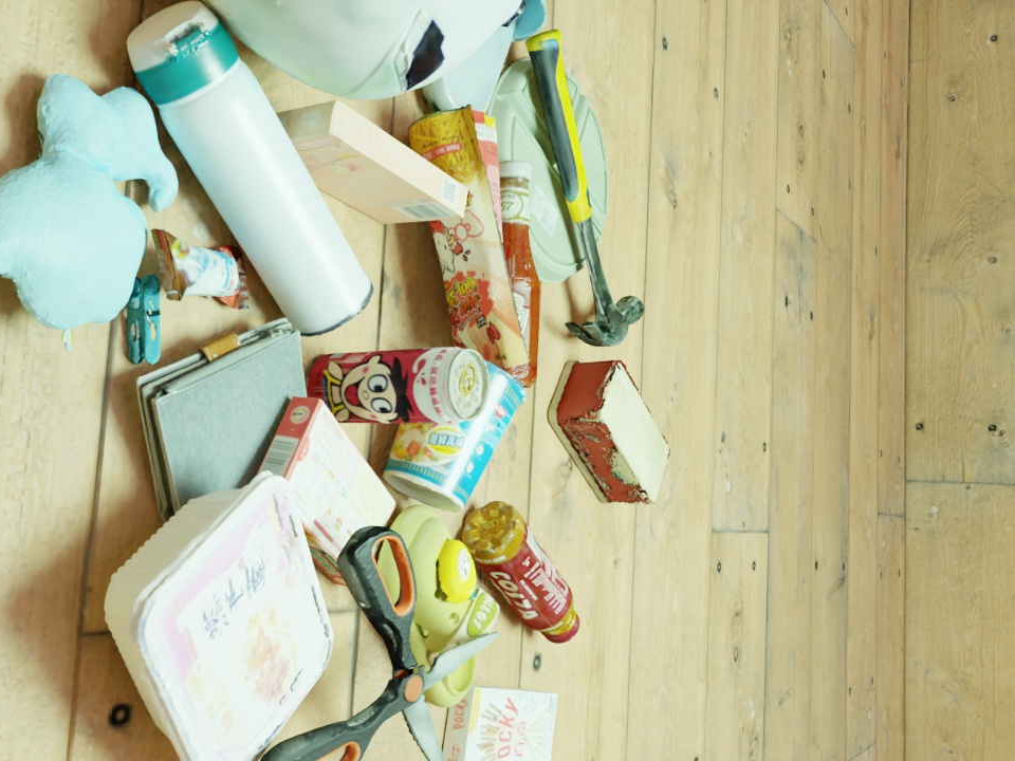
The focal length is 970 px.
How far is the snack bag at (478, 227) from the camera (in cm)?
80.5
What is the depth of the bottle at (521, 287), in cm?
88.7
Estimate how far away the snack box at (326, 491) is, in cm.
69.4
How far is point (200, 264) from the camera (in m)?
0.602
